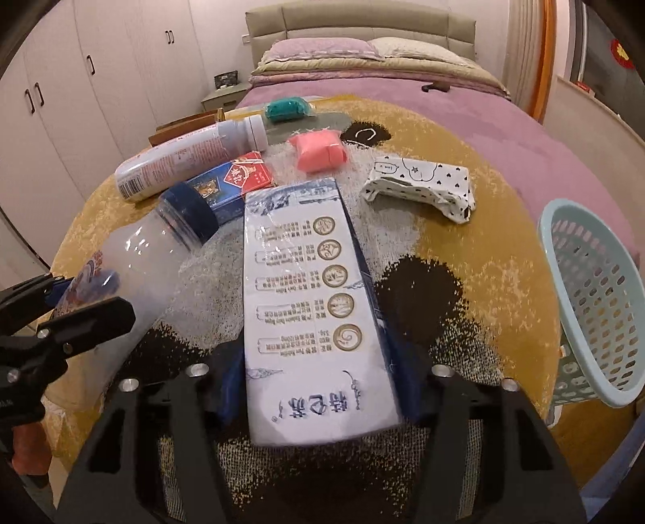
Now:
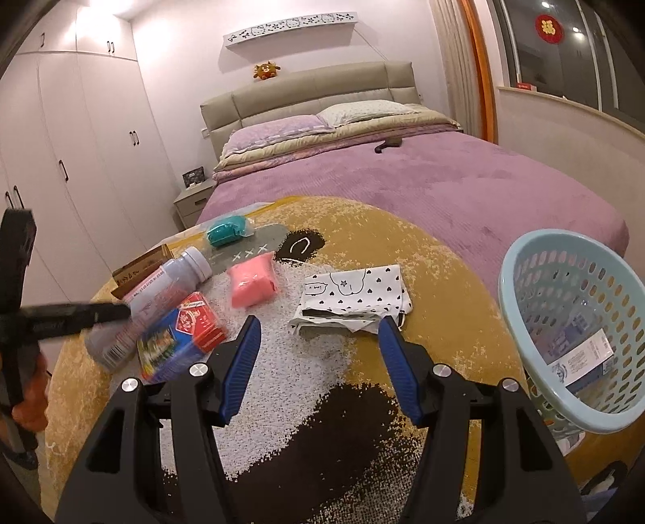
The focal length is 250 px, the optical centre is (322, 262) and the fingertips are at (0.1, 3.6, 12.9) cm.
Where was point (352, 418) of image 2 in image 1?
[419, 290]
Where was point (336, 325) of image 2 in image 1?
[414, 197]
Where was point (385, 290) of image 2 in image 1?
[453, 185]
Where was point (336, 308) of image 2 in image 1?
[414, 184]
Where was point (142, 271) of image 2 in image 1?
[186, 131]
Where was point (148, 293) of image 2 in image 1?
[187, 142]
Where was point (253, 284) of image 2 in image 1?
[324, 149]
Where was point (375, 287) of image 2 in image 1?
[445, 180]
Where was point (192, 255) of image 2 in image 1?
[251, 119]
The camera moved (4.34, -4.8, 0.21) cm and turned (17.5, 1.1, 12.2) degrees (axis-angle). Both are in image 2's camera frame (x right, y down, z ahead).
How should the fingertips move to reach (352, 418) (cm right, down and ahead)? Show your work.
Match in image 1: (419, 290)
Lens distortion: large, but it has little effect on this depth
Corrected for the turn = (419, 290) rotated by (-17.5, -1.1, -12.2) degrees = (433, 348)
Parallax in x = 433 - 352 = 81 px
Pixels from centre = 433 - 322 = 111 px
Depth = (focal length · move right - pixels from centre · move ahead) / parallax = (250 · 4.34 - 111 · 0.21) / 81 = (1085 - 23.31) / 81 = 1061.69 / 81 = 13.1 cm
Right of the camera ≈ 1.9 cm
Down from the camera ≈ 9.6 cm
From the fingertips = (right, down, depth) - fingertips = (1.9, 9.6, 13.1) - (0.1, 3.6, 12.9) = (1.8, 6.0, 0.2) cm
Between the fingers? no
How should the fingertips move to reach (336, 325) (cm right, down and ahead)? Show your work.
Match in image 1: (414, 197)
Lens distortion: too large to triangulate
Depth ≈ 16.3 cm
Right of the camera = (x - centre x) · depth / focal length = (336 - 322) · 16.3 / 250 = 0.9 cm
Down from the camera = (y - centre y) · depth / focal length = (325 - 262) · 16.3 / 250 = 4.1 cm
From the fingertips = (right, down, depth) - fingertips = (0.9, 4.1, 16.3) - (0.1, 3.6, 12.9) = (0.8, 0.5, 3.4) cm
Between the fingers? no
